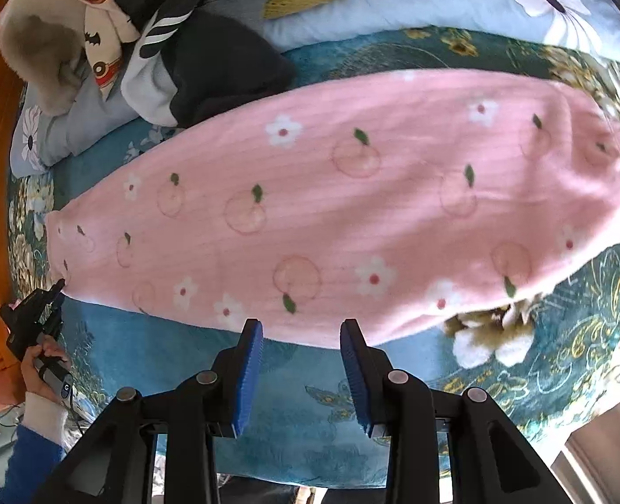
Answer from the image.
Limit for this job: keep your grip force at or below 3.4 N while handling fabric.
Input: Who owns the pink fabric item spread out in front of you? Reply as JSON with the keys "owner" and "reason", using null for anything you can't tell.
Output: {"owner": null, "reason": "The photo does not show who owns it."}
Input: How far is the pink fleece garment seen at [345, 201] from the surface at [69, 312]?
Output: Approximately 50.3 centimeters.
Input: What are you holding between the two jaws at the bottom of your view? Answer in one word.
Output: Nothing
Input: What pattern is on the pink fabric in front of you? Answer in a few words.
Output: Round fruits and white flowers
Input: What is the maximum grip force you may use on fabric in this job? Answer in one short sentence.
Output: The maximum grip force is 3.4 N.
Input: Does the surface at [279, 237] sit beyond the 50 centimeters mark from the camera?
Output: Nope.
